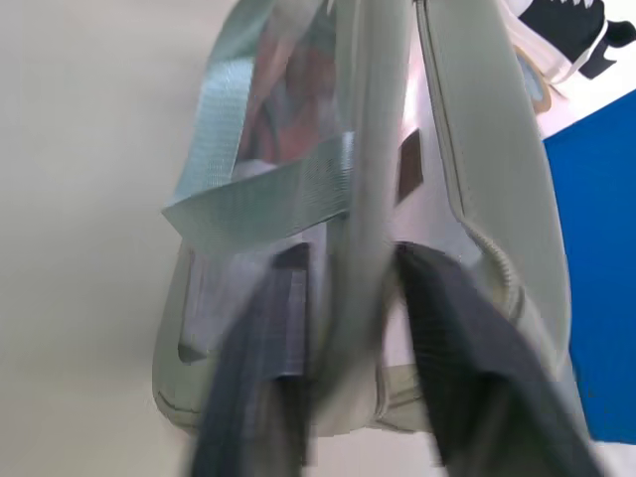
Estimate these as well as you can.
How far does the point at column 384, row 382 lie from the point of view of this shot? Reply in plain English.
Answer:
The point at column 384, row 382 lies at roughly 0.088 meters from the camera.
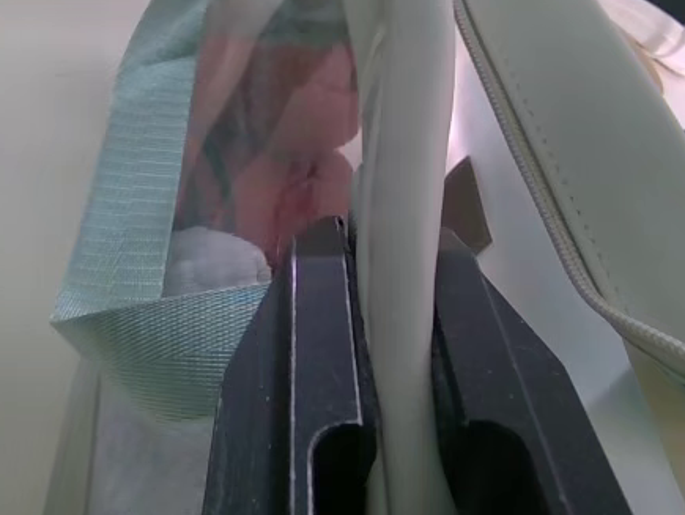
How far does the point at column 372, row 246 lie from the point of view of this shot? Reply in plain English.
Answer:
The point at column 372, row 246 lies at roughly 0.071 meters from the camera.
